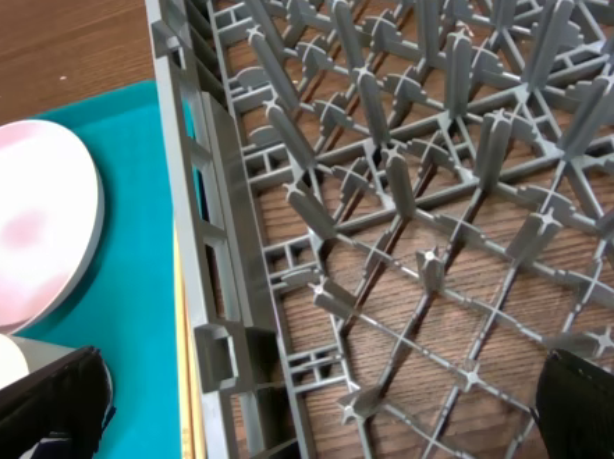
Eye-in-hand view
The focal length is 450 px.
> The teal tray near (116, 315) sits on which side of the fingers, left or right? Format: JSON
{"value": "left"}
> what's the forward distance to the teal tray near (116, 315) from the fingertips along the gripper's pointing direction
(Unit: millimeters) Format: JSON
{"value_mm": 195}
